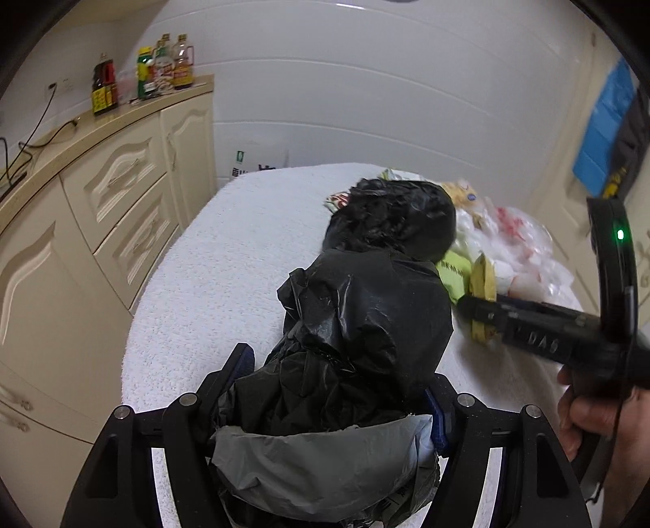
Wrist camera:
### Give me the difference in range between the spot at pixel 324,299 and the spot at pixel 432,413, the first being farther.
around 0.025 meters

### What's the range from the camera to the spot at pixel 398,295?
around 0.088 meters

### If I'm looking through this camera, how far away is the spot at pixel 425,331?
around 0.084 meters

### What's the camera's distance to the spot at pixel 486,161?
around 0.782 meters

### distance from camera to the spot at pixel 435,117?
around 0.736 meters

